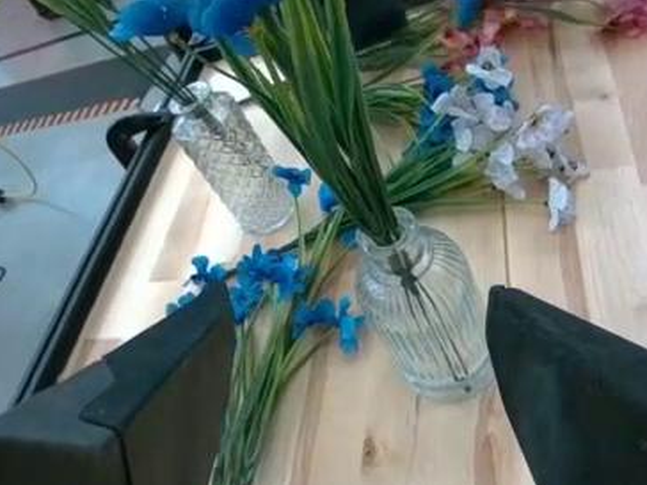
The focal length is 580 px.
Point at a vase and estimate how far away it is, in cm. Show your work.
Location: (418, 294)
Opposite edges: (376, 331), (473, 283)
Span in the image = √((473 − 376)² + (331 − 283)²) = 108 px
Real span ≈ 5.7 cm
Distance = focal length × real span ÷ span in the image = 580 × 5.7 ÷ 108 = 30.6 cm
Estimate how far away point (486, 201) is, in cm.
41.7
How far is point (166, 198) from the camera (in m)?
0.587
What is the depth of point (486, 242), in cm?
40.0
